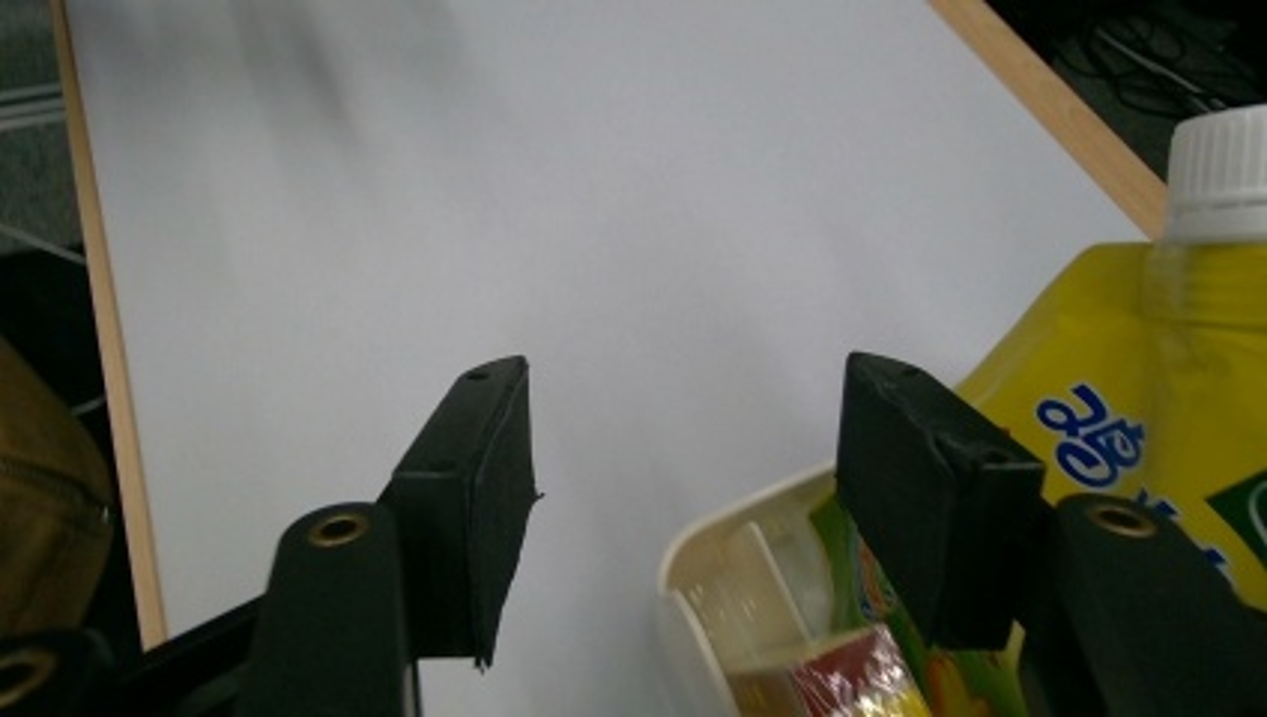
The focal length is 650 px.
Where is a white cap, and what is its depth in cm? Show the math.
Position in the image: (1217, 213)
Edges: (1214, 115), (1214, 240)
Apparent size = 240 − 115 = 125 px
Physical size ≈ 2.0 cm
Distance from the camera = focal length × physical size / apparent size = 650 × 2.0 / 125 = 10.4 cm
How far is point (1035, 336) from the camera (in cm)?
15.5
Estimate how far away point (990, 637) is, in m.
0.075
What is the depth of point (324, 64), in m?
0.355
